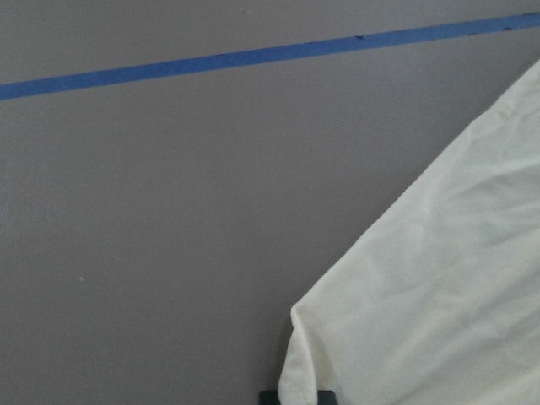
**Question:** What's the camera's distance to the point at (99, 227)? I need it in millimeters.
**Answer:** 181 mm

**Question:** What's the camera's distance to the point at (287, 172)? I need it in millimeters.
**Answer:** 193 mm

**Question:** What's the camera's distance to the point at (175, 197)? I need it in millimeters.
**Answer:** 187 mm

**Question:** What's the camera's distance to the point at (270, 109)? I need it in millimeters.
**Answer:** 205 mm

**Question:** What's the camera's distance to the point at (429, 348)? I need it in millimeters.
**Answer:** 161 mm

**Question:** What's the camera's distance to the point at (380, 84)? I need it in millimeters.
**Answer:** 212 mm

